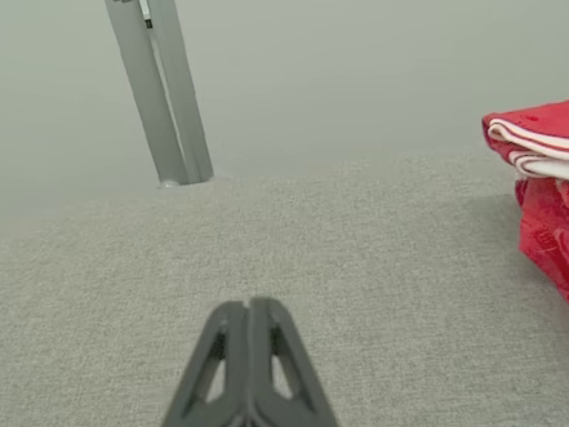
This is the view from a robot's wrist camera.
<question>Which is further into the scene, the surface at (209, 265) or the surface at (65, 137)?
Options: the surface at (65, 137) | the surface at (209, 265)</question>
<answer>the surface at (65, 137)</answer>
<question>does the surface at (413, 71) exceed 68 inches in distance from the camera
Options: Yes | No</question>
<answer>No</answer>
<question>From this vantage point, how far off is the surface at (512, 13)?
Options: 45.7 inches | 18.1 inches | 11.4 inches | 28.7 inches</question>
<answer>28.7 inches</answer>
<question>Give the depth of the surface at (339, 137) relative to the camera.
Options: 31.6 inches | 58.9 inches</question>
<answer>31.6 inches</answer>
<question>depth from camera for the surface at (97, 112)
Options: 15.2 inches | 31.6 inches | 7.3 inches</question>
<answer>31.6 inches</answer>
